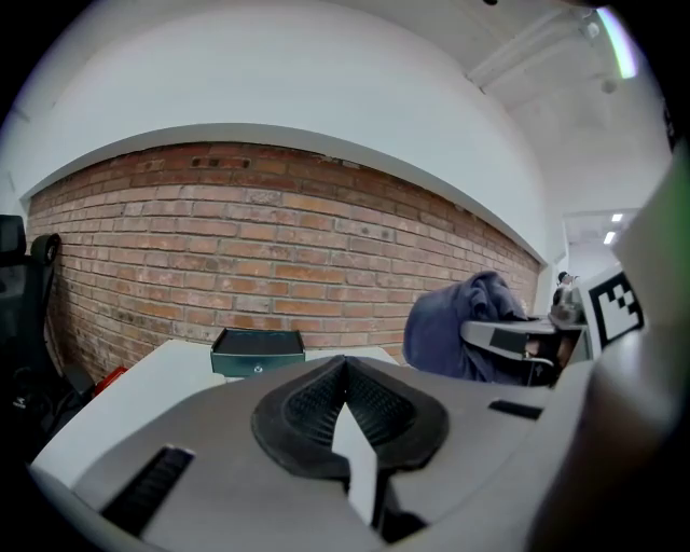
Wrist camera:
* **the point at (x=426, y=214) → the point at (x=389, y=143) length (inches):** 14.0
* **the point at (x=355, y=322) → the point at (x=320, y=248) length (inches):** 11.8
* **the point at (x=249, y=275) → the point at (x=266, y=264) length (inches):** 2.6
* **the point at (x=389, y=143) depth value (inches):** 17.1
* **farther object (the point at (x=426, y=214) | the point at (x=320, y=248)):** point at (x=426, y=214)
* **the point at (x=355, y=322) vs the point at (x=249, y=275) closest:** point at (x=249, y=275)
